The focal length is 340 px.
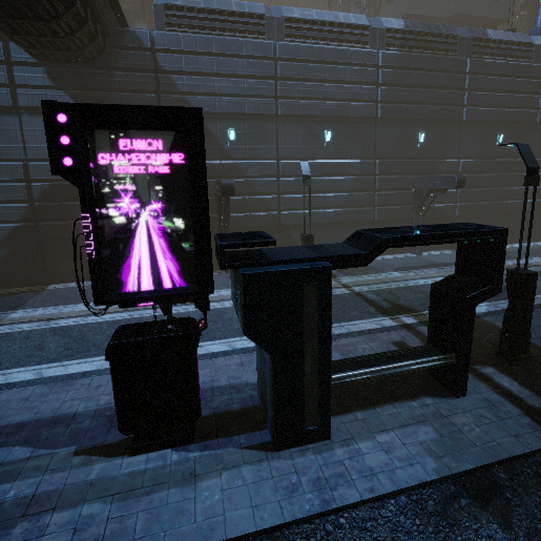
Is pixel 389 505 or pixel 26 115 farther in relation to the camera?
pixel 26 115

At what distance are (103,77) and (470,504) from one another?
1955 cm

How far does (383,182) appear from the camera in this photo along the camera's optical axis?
64.7 feet

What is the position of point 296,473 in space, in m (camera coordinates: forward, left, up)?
(5.96, -0.46, -3.39)

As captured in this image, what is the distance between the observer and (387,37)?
1826cm

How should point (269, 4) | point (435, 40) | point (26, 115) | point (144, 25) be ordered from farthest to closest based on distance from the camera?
point (269, 4) > point (144, 25) > point (435, 40) > point (26, 115)

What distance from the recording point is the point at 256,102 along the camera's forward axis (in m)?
17.1

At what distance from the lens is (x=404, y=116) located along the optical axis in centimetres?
1895

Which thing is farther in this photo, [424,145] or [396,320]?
[424,145]

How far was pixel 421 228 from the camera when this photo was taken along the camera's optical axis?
703 centimetres

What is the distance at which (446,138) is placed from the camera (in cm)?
2013

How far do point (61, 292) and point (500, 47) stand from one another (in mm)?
29014

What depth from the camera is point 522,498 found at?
5.84 meters

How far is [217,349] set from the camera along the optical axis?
1024 cm

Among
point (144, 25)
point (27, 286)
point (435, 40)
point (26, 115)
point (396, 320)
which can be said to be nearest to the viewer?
point (396, 320)

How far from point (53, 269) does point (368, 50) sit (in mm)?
20248

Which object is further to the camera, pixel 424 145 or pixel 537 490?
pixel 424 145

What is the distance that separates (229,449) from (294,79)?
1737cm

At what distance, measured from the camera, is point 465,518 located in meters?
5.60

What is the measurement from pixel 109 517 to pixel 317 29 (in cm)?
2122

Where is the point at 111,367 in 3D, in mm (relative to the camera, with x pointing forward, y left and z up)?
(6019, 2683, -1610)

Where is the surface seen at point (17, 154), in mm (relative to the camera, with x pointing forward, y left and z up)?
(15722, 11636, 5403)

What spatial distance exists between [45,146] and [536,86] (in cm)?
2900
